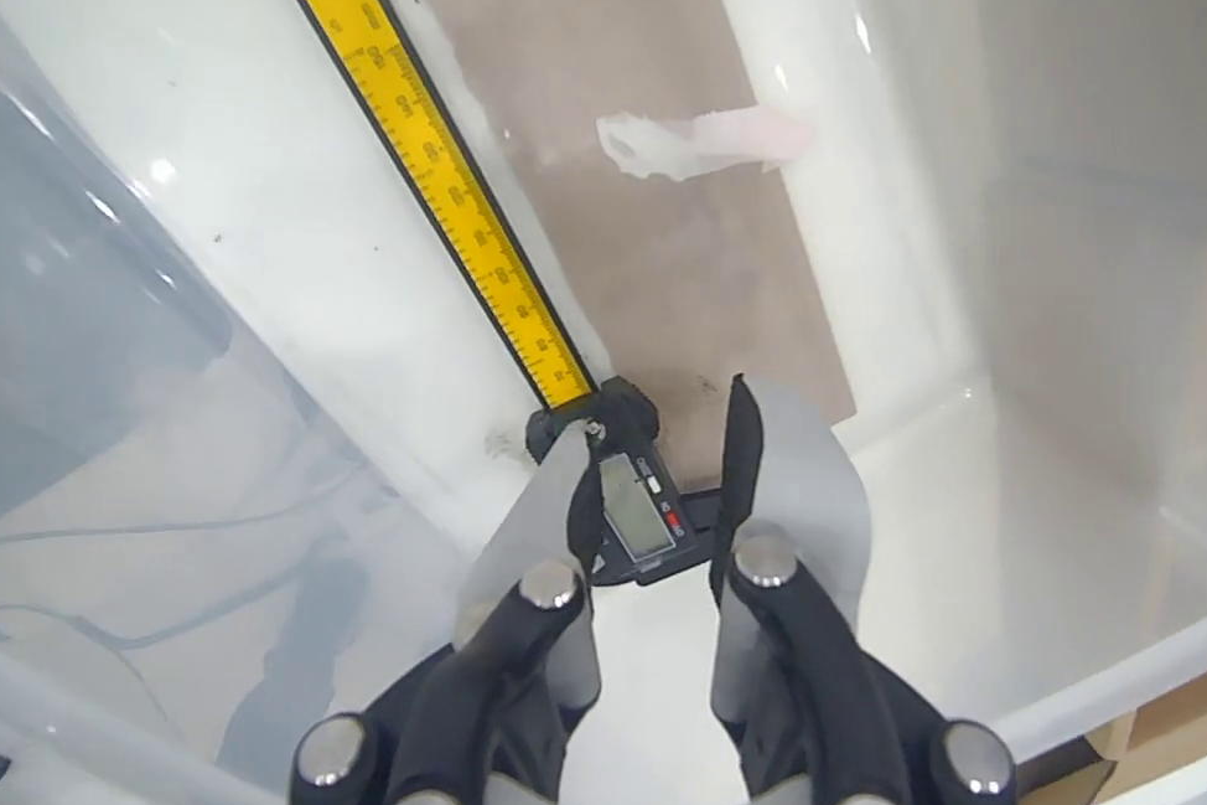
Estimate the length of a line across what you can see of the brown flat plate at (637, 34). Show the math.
Physical size ≈ 5.8 cm
Edges: (503, 155), (729, 24)
Apparent size = √((729 − 503)² + (155 − 24)²) = 261 px
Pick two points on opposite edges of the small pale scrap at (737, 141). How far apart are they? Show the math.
Physical size ≈ 5.0 cm
Edges: (604, 150), (811, 137)
Apparent size = √((811 − 604)² + (150 − 137)²) = 207 px
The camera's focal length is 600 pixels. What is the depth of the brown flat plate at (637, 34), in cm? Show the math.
Distance from the camera = focal length × physical size ÷ apparent size = 600 × 5.8 ÷ 261 = 13.3 cm
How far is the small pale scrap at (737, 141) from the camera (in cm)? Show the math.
Distance from the camera = focal length × physical size ÷ apparent size = 600 × 5.0 ÷ 207 = 14.5 cm
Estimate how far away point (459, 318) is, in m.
0.153
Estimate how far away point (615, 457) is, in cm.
16.0
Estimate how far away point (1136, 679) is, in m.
0.130
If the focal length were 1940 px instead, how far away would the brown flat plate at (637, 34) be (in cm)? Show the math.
Distance from the camera = focal length × physical size ÷ apparent size = 1940 × 5.8 ÷ 261 = 43.1 cm
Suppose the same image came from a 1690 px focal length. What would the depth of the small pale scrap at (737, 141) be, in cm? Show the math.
Distance from the camera = focal length × physical size ÷ apparent size = 1690 × 5.0 ÷ 207 = 40.8 cm
